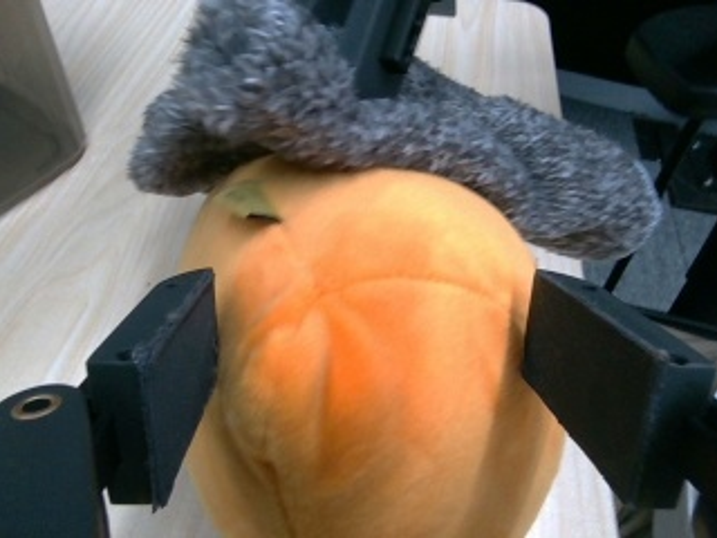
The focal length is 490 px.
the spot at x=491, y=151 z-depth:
14.7 centimeters
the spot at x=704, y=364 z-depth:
6.8 centimeters
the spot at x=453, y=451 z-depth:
9.6 centimeters
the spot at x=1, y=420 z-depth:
5.6 centimeters
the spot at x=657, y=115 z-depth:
136.2 centimeters
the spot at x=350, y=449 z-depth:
10.7 centimeters
